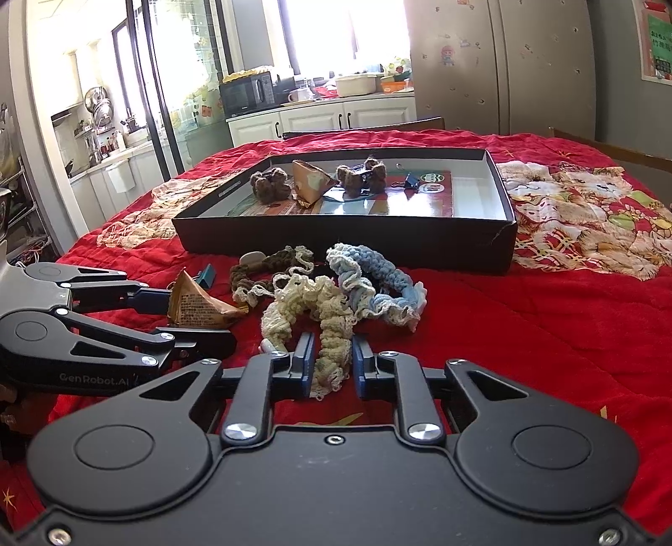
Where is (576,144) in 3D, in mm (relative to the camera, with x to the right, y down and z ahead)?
(499, -247, 464)

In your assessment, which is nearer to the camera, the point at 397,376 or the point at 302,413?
the point at 397,376

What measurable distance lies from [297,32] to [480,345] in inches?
100.72

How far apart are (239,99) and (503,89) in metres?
1.69

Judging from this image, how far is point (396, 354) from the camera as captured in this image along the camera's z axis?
0.10 meters

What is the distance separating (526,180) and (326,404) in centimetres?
36.7

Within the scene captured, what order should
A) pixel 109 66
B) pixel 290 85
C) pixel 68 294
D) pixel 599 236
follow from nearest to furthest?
pixel 68 294
pixel 599 236
pixel 290 85
pixel 109 66

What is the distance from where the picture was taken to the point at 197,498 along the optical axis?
3.6 cm

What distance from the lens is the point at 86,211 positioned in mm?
2728

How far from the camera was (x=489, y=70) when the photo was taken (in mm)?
1045

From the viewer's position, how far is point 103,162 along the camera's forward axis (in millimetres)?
2481

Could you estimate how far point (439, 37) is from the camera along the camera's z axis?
40.80 inches

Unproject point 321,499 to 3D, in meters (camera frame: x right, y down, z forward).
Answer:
(-0.002, 0.037, 0.039)

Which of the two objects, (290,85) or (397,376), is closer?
(397,376)

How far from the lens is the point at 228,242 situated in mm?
280

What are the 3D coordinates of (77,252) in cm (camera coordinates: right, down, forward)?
(-42.2, -2.0, 38.7)

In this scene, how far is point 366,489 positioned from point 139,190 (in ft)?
10.22

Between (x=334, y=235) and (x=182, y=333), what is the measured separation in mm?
130

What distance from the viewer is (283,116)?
6.110ft

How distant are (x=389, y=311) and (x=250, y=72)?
2.20 meters

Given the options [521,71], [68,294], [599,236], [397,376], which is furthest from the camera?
[521,71]

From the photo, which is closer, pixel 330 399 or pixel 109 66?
pixel 330 399

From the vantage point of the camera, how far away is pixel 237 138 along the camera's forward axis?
206.8 cm
